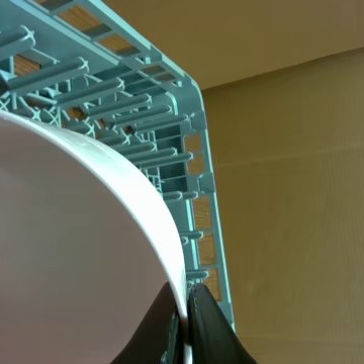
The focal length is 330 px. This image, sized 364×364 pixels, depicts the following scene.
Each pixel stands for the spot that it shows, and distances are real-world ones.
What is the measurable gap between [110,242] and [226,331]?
0.08m

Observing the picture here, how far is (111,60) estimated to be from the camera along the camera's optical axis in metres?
0.35

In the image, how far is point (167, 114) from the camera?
1.558ft

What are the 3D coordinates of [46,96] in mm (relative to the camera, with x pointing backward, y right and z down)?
(-317, -132, -83)

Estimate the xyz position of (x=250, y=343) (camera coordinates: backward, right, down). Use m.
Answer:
(-0.694, 0.145, 0.342)

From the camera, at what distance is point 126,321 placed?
0.454 feet

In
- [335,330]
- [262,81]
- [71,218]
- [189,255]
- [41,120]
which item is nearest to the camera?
[71,218]

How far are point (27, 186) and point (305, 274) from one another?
0.64m

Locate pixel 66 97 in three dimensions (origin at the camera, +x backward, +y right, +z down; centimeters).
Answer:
(-32.2, -11.4, -8.3)

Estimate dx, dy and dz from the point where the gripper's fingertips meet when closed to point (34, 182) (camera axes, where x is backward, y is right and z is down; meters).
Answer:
(-0.037, -0.060, -0.034)

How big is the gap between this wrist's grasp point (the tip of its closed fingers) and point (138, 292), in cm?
4.5

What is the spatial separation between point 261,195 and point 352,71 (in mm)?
306

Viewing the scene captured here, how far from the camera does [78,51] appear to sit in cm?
32.1

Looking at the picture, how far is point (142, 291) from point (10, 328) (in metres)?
0.07

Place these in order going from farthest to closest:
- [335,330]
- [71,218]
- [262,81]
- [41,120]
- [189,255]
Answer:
[262,81], [335,330], [189,255], [41,120], [71,218]

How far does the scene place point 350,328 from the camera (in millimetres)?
622

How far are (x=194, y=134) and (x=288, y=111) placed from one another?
0.30 m

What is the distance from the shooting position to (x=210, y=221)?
48.7 centimetres

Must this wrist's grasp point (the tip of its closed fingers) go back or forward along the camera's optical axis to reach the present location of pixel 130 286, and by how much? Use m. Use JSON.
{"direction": "forward", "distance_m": 0.041}

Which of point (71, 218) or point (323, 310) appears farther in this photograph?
point (323, 310)

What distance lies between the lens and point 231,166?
2.402ft

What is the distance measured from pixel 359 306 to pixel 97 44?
0.64 meters

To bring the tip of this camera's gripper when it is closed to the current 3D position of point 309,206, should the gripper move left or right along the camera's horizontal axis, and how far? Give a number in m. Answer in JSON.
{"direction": "right", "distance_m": 0.258}

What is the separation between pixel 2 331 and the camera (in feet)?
0.47

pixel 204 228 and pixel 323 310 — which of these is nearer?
pixel 204 228

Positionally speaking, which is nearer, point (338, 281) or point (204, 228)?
point (204, 228)

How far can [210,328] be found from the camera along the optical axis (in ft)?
0.22
